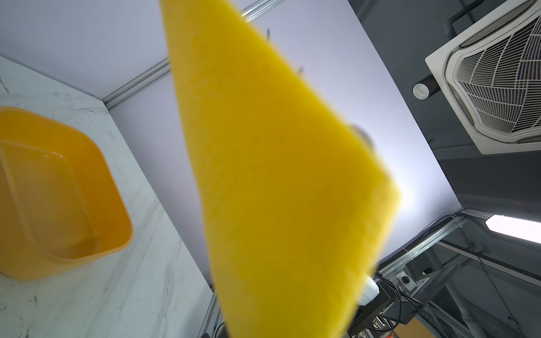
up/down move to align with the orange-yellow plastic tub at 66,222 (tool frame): 0.142 meters down
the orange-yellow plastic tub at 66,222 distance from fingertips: 0.420 meters
